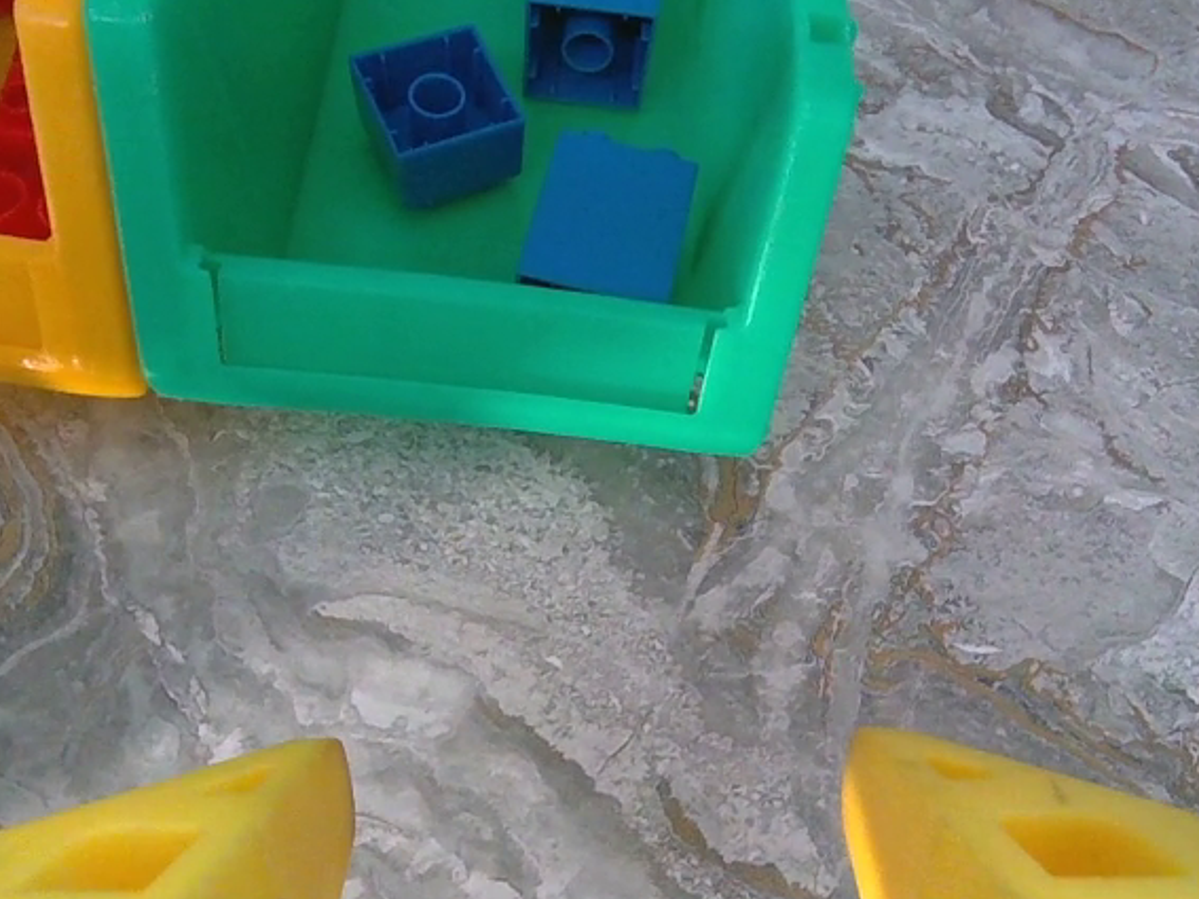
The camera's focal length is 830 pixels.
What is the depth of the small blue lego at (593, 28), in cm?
20.2
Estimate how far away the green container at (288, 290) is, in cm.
14.0
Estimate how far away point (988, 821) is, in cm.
6.9
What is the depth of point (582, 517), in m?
0.19
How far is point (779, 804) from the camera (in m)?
0.17
